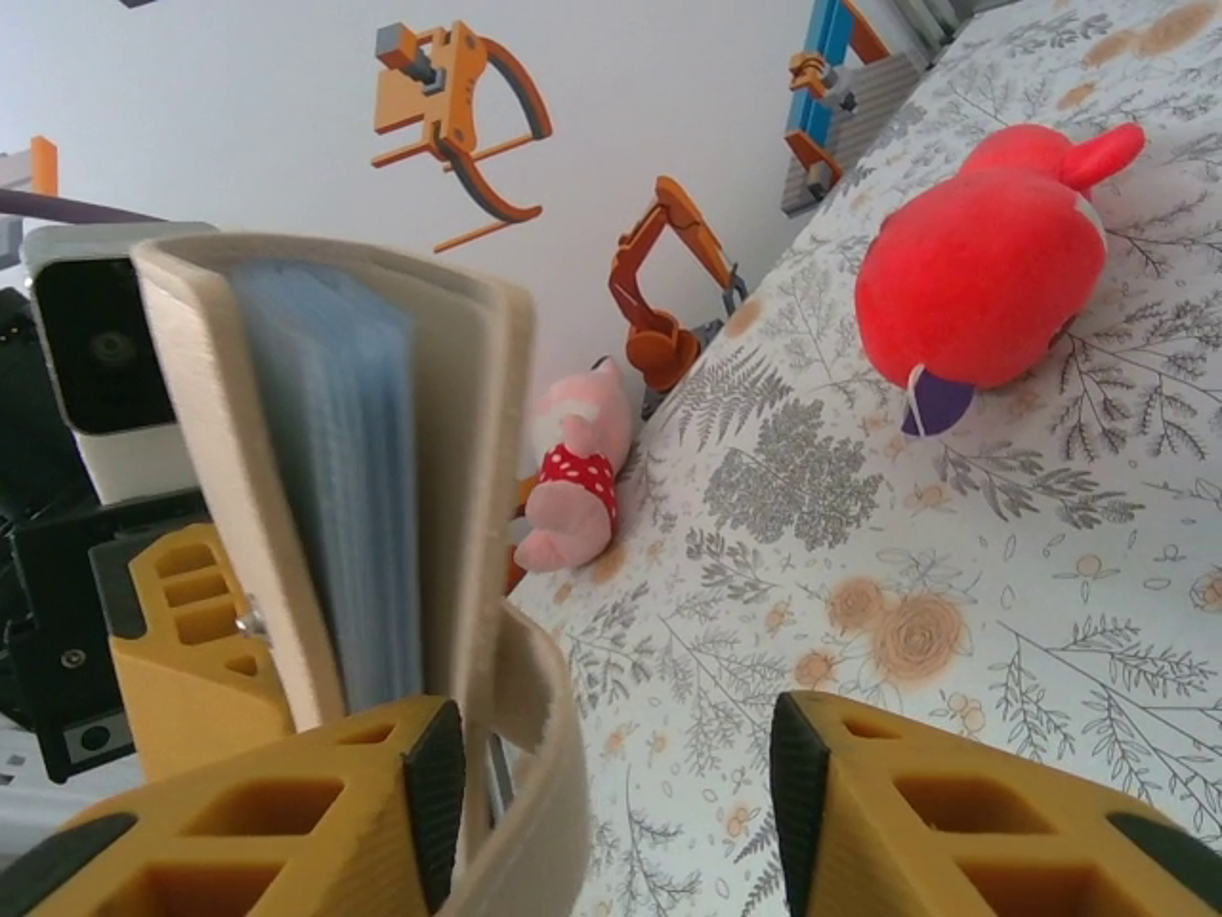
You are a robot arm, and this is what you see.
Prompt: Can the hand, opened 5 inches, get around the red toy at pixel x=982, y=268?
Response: Yes.

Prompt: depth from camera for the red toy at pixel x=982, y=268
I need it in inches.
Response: Around 12.6 inches.

